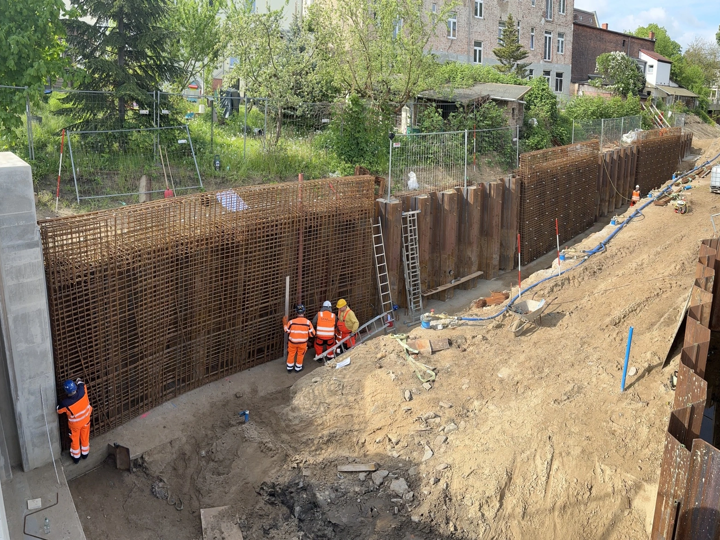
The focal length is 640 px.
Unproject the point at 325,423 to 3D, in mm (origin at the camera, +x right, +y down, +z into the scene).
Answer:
(-540, 2410, 10123)

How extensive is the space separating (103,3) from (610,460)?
1610cm

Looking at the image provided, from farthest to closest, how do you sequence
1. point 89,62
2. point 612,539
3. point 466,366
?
point 89,62, point 466,366, point 612,539

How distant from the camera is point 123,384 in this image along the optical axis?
10.3 metres

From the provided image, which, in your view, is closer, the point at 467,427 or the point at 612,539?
the point at 612,539

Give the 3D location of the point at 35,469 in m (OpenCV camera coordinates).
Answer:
(-4.49, 2.76, 9.07)

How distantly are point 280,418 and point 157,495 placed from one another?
7.19 ft

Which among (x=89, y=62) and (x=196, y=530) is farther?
(x=89, y=62)

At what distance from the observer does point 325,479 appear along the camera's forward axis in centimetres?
881

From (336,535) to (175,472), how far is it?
2913 mm

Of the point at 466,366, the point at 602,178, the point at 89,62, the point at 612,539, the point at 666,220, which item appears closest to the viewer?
the point at 612,539

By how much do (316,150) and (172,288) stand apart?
39.0 ft

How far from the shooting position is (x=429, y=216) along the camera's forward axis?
15.7 m

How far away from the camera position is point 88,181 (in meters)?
15.8

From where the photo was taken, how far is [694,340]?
8.68 metres

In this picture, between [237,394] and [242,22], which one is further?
[242,22]

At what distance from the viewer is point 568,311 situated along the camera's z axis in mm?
12482

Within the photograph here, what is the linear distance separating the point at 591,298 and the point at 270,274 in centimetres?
649

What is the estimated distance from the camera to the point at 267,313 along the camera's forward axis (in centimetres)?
1260

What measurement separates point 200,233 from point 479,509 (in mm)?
6389

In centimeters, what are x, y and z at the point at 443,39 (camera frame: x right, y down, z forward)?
(474, -1312, 3634)

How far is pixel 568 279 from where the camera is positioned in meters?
14.7

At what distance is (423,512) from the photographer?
8.02m
